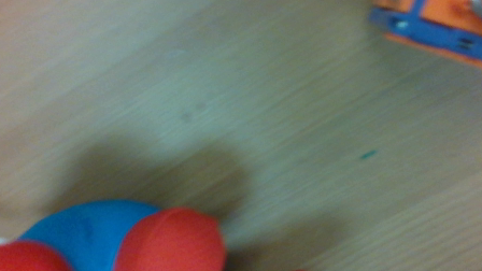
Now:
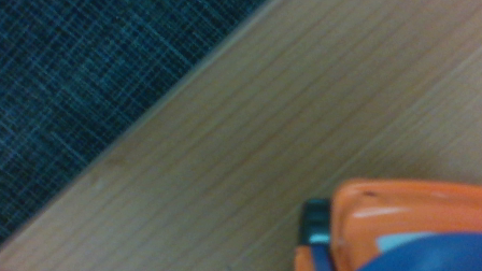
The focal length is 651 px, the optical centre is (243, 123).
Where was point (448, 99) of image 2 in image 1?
out of view
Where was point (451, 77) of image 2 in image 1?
out of view
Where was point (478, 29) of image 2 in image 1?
out of view
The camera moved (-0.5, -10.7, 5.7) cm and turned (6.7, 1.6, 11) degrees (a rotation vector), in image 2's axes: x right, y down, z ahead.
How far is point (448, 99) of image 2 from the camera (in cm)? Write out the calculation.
Same point in image 1: out of view, so can't triangulate
Depth ≈ 17.3 cm
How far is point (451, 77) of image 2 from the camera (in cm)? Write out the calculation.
Same point in image 1: out of view, so can't triangulate
Depth ≈ 17.2 cm
